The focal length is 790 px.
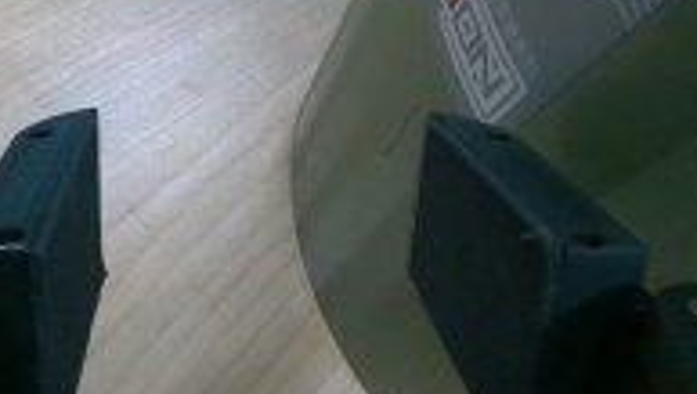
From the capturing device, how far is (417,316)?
151 millimetres

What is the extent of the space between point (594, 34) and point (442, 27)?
0.103ft

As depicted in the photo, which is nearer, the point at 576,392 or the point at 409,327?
the point at 576,392

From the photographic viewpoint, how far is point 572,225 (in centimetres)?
8.3

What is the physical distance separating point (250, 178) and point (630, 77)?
0.367 feet

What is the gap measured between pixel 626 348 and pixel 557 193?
17 mm

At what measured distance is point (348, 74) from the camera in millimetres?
166

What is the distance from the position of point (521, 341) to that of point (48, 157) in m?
0.056

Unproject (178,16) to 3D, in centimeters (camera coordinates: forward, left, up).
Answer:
(20.3, 4.5, 4.8)

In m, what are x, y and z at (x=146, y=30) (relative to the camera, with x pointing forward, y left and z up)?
(0.197, 0.053, 0.043)

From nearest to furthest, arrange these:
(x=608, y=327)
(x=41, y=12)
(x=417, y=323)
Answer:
1. (x=608, y=327)
2. (x=417, y=323)
3. (x=41, y=12)

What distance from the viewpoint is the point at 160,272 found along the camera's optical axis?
6.74 inches

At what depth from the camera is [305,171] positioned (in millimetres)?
186

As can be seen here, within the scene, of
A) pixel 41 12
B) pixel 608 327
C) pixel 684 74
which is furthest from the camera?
pixel 41 12

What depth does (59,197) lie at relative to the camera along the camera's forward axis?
0.265ft

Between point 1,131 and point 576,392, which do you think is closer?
point 576,392

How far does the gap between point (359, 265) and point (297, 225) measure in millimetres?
27

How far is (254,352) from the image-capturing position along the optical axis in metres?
0.172

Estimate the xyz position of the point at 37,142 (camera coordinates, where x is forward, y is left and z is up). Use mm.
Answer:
(92, 38, 7)

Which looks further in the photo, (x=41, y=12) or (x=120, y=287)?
(x=41, y=12)

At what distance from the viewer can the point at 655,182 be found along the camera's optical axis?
9.7cm

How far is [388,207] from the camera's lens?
152mm

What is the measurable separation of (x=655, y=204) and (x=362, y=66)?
74mm
